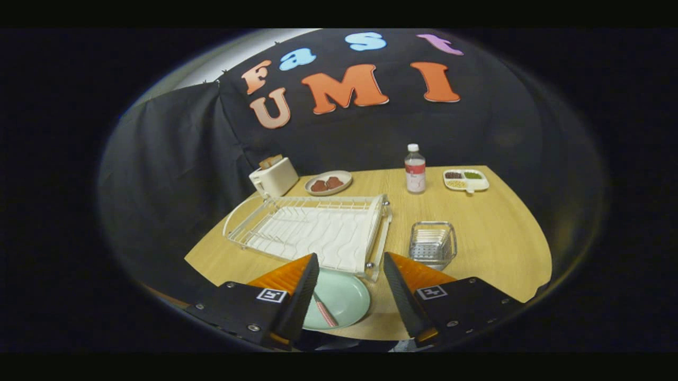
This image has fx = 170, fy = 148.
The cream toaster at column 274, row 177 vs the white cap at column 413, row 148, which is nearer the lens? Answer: the white cap
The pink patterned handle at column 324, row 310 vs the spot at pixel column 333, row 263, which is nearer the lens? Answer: the pink patterned handle at column 324, row 310
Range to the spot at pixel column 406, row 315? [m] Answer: 0.068 m
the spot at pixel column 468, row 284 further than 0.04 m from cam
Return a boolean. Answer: true
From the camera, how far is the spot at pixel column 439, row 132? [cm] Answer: 55.0 cm
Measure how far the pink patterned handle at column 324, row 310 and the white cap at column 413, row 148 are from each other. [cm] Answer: 47.1 cm
